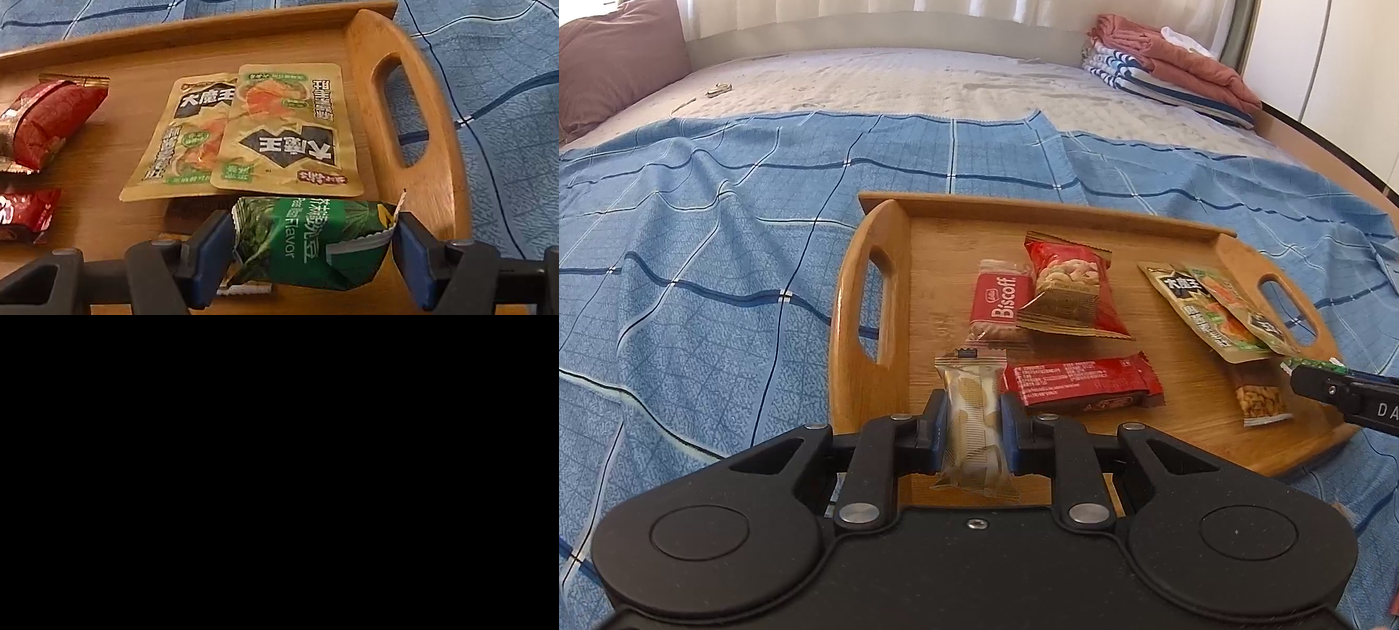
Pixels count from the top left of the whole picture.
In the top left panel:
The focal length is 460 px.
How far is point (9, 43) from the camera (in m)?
0.384
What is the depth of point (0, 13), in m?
0.440
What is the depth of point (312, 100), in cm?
26.1
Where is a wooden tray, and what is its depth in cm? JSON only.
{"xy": [436, 143], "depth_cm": 19.6}
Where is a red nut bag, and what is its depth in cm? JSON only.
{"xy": [50, 118], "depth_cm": 23.3}
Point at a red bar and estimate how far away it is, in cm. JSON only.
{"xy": [1, 216], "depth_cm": 19.1}
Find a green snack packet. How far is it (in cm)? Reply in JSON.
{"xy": [313, 244], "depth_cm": 12.6}
